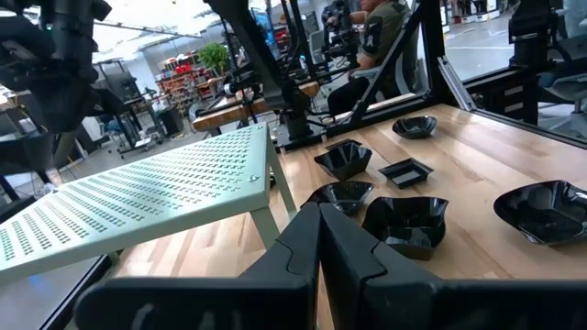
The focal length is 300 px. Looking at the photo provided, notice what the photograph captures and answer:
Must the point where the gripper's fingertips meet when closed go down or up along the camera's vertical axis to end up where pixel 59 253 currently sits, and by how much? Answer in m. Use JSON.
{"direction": "down", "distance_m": 0.054}

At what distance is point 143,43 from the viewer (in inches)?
154.89

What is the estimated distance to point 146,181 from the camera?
35.9cm

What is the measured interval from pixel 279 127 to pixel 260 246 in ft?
1.56

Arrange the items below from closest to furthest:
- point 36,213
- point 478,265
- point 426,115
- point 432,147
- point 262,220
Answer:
point 262,220
point 478,265
point 36,213
point 432,147
point 426,115

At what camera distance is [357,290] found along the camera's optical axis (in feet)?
0.21

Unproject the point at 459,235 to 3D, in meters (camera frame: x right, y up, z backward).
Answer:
(0.192, -0.079, -0.346)

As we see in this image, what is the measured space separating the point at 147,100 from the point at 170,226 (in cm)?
446.7

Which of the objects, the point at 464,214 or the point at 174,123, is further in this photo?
the point at 174,123

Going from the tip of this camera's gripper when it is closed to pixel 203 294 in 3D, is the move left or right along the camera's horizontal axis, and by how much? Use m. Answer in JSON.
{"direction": "left", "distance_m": 0.021}

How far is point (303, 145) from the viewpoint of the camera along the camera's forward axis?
0.81 metres

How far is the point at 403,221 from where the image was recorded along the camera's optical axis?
1.171ft

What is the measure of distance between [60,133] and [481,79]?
85.2 centimetres

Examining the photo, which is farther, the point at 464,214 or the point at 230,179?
the point at 464,214

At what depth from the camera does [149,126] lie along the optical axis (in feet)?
13.60

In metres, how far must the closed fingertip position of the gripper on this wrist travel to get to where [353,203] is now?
0.34

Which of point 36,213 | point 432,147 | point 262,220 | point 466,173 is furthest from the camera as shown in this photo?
point 432,147

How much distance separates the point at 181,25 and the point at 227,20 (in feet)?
12.70

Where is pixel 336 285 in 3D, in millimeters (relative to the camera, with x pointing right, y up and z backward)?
(11, -32, -80)

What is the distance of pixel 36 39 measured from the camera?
34.7 cm

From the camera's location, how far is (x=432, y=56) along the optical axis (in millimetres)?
729

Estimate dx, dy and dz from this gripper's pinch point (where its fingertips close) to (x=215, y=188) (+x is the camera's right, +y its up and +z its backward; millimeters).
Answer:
(-82, 1, -155)

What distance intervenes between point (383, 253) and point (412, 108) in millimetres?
808

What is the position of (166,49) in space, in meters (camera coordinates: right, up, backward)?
(-1.754, 1.596, -3.993)

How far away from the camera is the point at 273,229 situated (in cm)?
24.8

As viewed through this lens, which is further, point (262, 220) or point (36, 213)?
point (36, 213)

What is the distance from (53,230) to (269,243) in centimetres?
22.8
